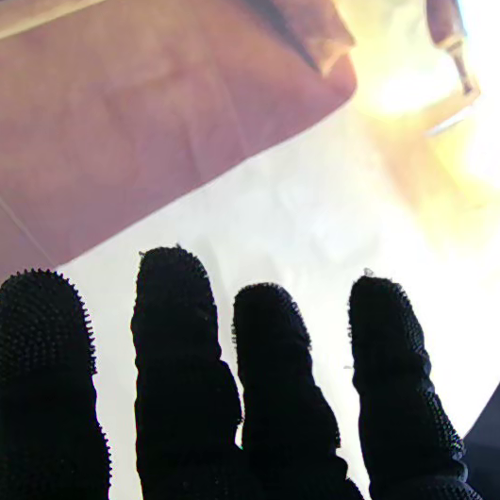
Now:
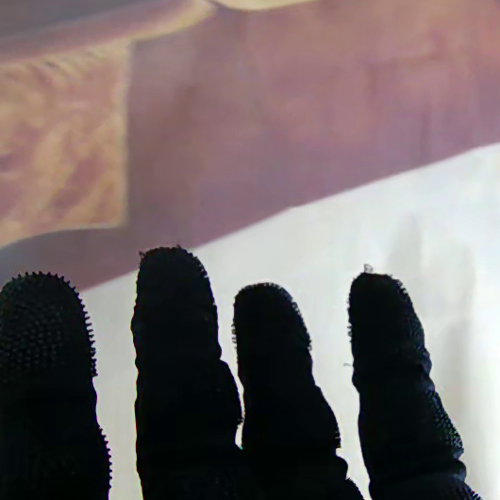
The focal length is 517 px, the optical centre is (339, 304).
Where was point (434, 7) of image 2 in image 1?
[160, 19]
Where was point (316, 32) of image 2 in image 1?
[26, 69]
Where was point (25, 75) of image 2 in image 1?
out of view
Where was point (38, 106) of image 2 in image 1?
out of view
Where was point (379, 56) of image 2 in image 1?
[112, 82]
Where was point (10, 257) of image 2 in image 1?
out of view
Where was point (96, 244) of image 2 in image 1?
out of view
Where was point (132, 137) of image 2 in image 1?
out of view
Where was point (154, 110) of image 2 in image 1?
out of view
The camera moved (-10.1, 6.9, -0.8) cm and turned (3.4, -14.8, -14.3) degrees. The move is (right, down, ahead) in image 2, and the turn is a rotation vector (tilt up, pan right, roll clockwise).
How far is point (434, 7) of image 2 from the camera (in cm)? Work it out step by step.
Match in image 1: (160, 19)
Lens distortion: small
With the camera's turn undone = (160, 19) rotated by (-3.4, 14.8, 14.3) degrees = (368, 50)
Parallax in x = 368 - 434 = -66 px
Pixels from centre = 368 - 339 = 29 px
Depth = (focal length * move right - pixels from centre * move ahead) / parallax = (517 * (-10.1) - 29 * (-0.8)) / (-66) = (-5221.7 - (-23.2)) / (-66) = -5198.5 / (-66) = 78.8 cm
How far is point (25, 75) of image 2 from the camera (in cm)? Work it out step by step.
Match in image 1: out of view, so can't triangulate
Depth ≈ 59.9 cm
